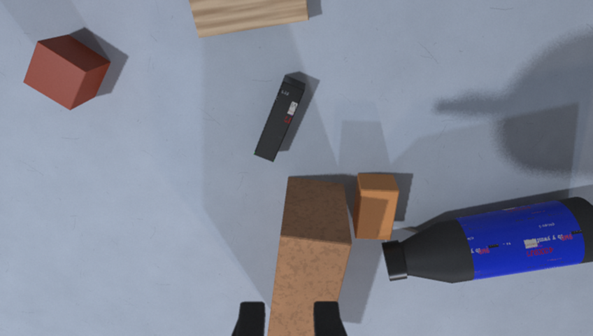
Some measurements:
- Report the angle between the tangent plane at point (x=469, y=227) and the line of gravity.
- 11 deg
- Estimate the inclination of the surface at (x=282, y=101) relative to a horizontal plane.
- 0 deg
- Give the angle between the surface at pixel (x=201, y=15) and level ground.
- 0 deg
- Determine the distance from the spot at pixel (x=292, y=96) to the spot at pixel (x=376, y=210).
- 101mm
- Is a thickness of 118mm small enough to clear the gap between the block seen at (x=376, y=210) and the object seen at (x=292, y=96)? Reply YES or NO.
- NO
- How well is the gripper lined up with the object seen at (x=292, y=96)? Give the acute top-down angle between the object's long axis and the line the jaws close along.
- 68 deg
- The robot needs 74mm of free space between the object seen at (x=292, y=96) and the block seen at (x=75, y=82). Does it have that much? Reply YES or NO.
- YES
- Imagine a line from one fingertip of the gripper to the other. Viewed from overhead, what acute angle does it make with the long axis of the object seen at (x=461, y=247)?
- 16 deg
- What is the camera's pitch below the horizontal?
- 62 deg
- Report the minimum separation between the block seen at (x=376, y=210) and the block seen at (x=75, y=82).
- 190mm
